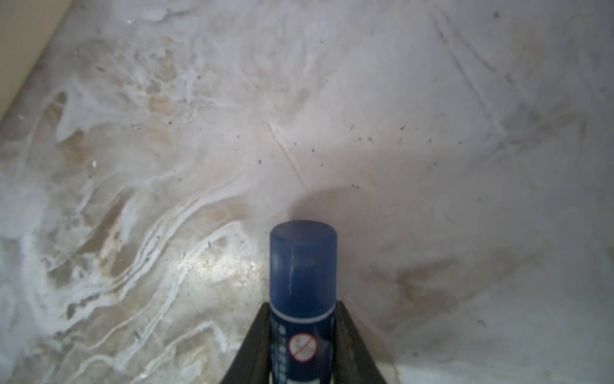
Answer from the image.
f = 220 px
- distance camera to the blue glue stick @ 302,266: 72 mm
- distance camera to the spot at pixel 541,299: 88 mm
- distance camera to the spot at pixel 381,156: 87 mm
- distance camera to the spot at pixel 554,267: 86 mm
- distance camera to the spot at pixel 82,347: 115 mm
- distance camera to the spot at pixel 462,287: 90 mm
